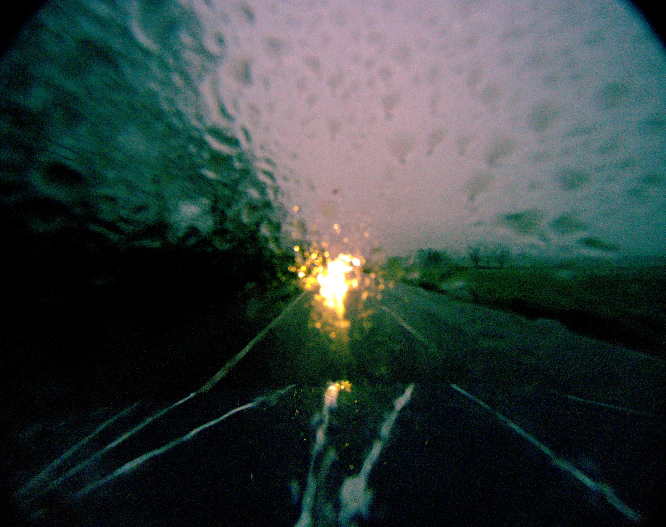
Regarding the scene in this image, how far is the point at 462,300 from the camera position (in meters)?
10.9

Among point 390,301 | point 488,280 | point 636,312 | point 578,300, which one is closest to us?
point 390,301

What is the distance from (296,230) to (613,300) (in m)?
57.3

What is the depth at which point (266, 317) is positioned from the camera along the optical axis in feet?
26.7

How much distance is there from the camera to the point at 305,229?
64.2m

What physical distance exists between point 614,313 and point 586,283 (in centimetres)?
2670

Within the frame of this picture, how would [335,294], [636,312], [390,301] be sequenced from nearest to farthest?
[390,301], [335,294], [636,312]

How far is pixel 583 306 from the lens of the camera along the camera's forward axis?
52.1 feet

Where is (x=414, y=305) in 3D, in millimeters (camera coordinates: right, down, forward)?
(3167, 1526, 9183)

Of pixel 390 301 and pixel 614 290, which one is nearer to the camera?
pixel 390 301

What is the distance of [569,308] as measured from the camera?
15.1m

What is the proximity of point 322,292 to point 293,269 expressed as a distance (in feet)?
72.3

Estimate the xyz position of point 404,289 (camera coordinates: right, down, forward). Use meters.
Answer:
(4.32, 1.45, 14.33)

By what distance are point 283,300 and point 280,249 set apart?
15.6 meters

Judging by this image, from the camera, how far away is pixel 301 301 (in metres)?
10.5

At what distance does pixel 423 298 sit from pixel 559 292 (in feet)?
71.4

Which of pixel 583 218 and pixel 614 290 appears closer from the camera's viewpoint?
pixel 583 218

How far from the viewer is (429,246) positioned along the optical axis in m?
2.56

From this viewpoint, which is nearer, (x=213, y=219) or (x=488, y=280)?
(x=213, y=219)

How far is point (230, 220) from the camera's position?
21.9 m

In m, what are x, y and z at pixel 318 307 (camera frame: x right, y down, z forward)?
(-0.59, 1.58, 9.01)

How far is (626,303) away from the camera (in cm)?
1684

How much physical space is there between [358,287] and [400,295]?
15.2 ft
